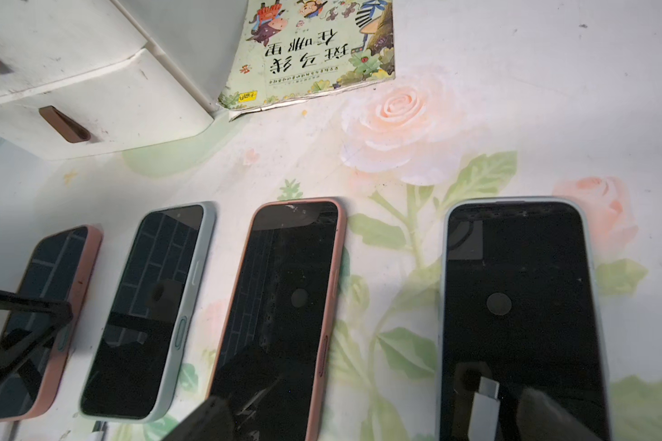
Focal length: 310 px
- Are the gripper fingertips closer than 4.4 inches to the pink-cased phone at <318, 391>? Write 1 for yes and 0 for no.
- 1
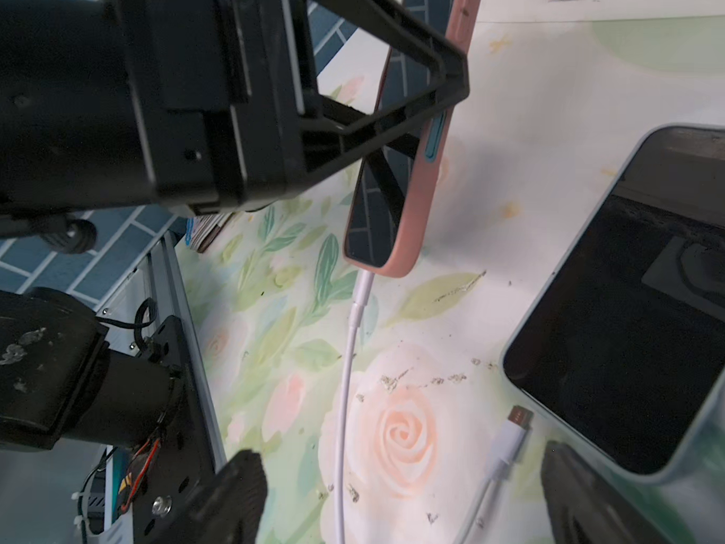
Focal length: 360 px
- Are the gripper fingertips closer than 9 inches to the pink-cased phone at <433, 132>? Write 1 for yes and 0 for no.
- 1
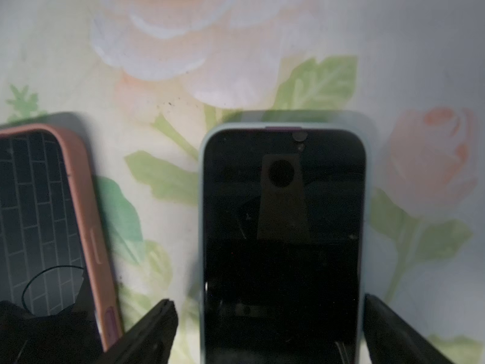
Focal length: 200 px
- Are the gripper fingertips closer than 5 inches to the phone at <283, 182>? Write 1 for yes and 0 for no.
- 1
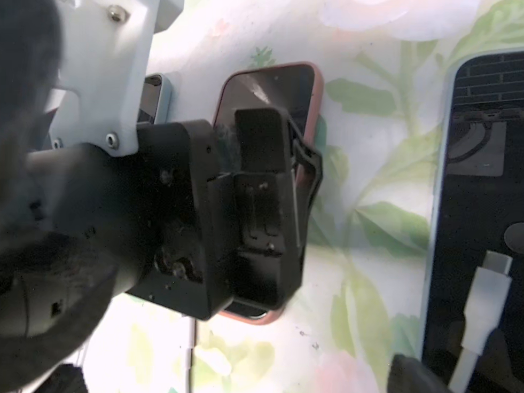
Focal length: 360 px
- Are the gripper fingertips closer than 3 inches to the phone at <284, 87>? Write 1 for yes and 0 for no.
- 0
